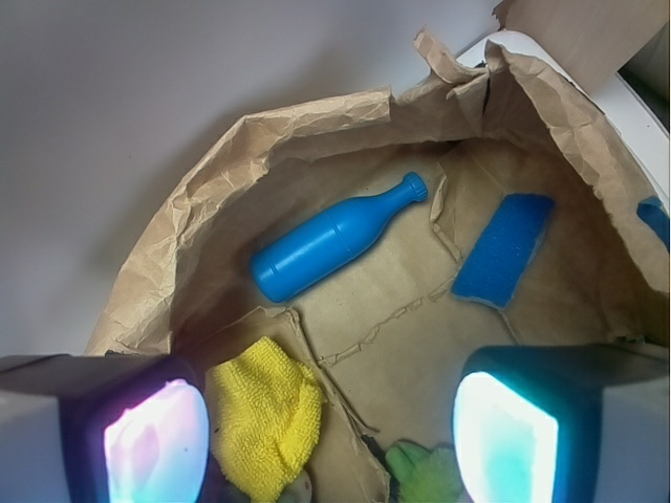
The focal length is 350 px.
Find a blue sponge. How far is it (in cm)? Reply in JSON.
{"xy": [505, 250], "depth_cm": 17.9}
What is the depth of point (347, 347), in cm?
21.0
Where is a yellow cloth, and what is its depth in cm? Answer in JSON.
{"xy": [267, 414], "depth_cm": 17.9}
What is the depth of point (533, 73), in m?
0.100
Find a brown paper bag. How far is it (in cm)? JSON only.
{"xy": [316, 116], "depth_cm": 13.1}
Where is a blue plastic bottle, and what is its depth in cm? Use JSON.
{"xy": [326, 241], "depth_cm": 19.4}
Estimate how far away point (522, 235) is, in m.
0.179
